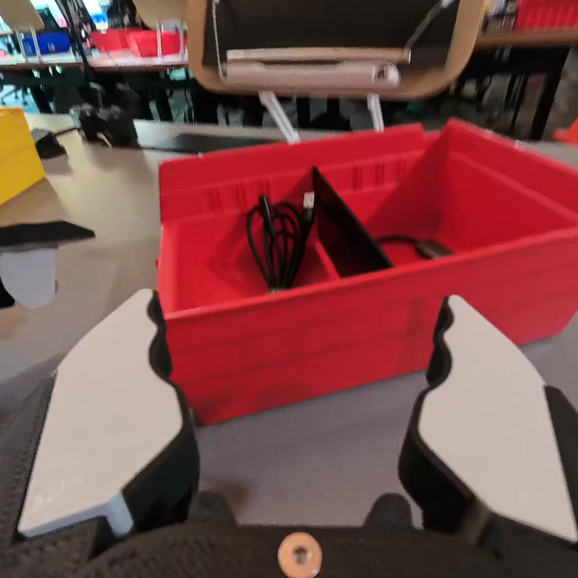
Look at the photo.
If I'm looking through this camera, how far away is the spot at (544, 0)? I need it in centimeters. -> That's 132.7 centimeters.
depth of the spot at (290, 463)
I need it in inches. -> Its depth is about 8.0 inches.
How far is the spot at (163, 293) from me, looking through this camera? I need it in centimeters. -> It's roughly 24.6 centimeters from the lens.
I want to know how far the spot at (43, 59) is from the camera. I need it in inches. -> Maybe 92.6 inches.
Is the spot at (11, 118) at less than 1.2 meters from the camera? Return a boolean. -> True
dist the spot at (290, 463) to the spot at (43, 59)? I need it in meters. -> roughly 3.019 meters
